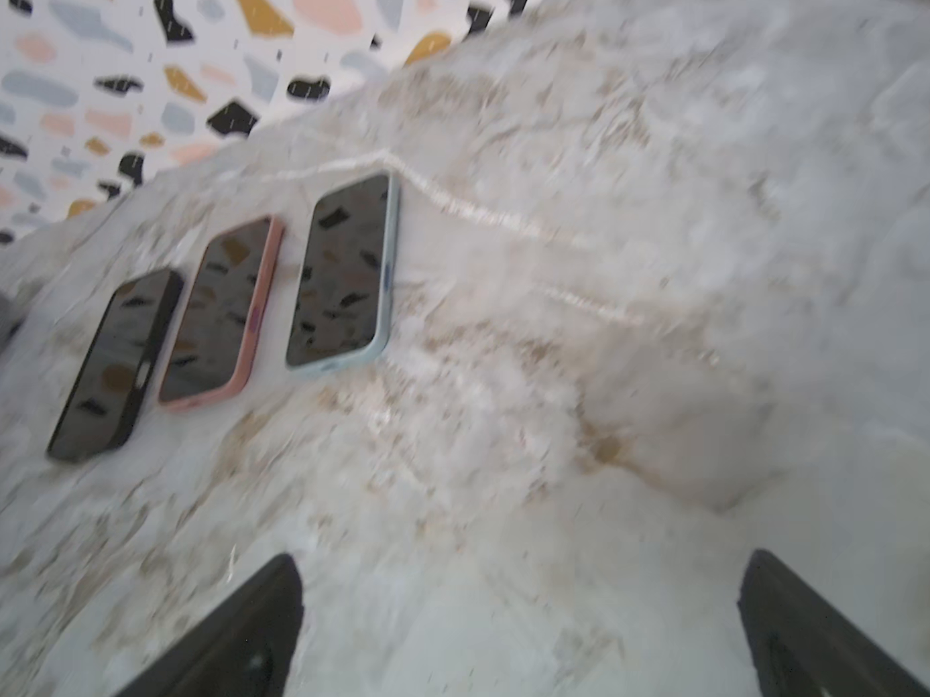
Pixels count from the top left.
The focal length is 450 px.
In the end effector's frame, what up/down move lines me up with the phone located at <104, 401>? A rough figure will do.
Move the gripper 12 centimetres down.
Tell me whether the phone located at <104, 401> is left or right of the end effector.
My answer: left.
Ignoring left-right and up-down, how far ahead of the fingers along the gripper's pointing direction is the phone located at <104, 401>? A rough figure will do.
Approximately 22 centimetres.
